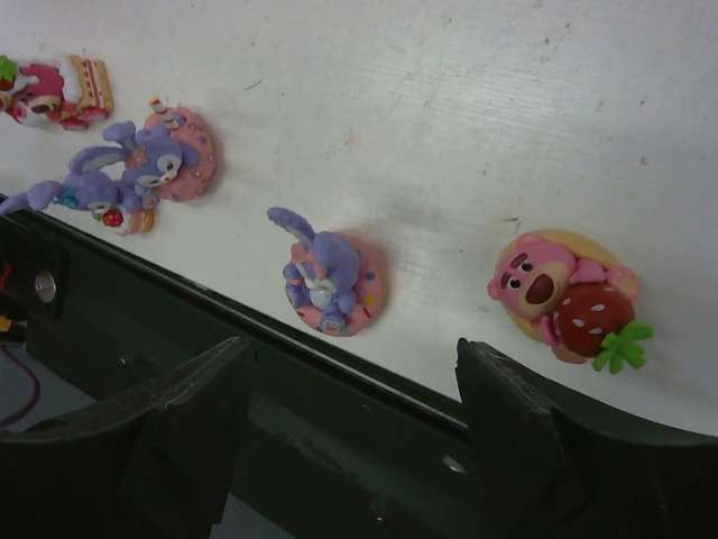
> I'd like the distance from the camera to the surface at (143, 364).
about 0.364 m
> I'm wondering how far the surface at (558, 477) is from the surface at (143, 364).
about 0.362 m
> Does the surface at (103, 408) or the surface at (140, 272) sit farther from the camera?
the surface at (140, 272)
